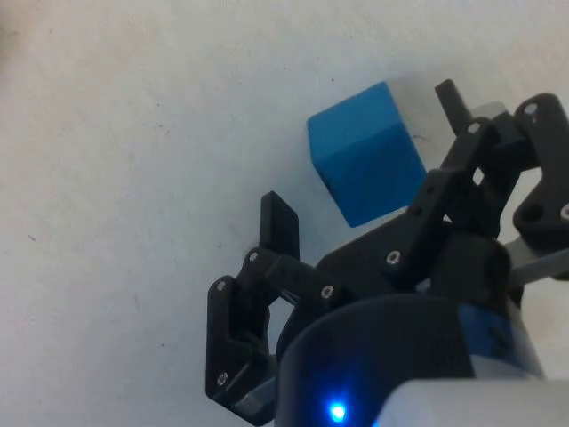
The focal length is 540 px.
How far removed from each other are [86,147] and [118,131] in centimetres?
2.3

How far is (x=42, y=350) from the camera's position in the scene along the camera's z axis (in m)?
0.428

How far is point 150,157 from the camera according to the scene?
0.324 metres

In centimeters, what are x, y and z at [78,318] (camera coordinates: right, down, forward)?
(-15.5, 7.2, 40.7)

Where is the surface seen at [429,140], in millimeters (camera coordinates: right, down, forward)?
(84, -49, 319)

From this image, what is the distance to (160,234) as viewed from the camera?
35.9 cm

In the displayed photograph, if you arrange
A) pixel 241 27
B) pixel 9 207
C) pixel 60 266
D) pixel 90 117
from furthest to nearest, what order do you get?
1. pixel 60 266
2. pixel 9 207
3. pixel 90 117
4. pixel 241 27

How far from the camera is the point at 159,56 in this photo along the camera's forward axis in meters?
0.287

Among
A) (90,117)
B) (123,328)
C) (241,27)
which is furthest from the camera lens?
(123,328)

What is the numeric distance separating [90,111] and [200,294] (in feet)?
0.499

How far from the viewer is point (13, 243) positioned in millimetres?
362

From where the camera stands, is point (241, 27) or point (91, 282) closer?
point (241, 27)

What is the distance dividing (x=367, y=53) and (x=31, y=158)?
204 mm

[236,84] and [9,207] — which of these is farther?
[9,207]

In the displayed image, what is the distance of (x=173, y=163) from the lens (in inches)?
12.84

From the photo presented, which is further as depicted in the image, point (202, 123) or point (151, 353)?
point (151, 353)

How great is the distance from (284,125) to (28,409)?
0.353 meters

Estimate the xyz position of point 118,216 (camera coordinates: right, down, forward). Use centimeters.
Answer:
(-10.8, -0.4, 35.0)

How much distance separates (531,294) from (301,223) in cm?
18.1

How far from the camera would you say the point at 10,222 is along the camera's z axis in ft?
1.154

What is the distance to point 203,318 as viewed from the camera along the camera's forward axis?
0.408 meters

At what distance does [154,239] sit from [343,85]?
0.161m

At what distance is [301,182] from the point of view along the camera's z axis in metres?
0.336
